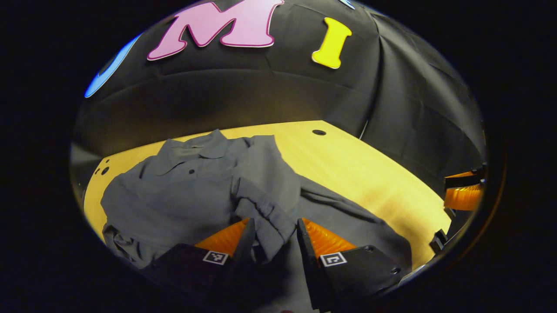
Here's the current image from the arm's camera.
- the gray shirt located at (187, 196) depth value: 19.5cm.
- the yellow wooden counter located at (374, 174)/the spot at (333, 73) farther from lens: The spot at (333, 73).
- range to the spot at (247, 235): 9.8cm.
- farther of the spot at (341, 212) and the spot at (277, 87): The spot at (277, 87).
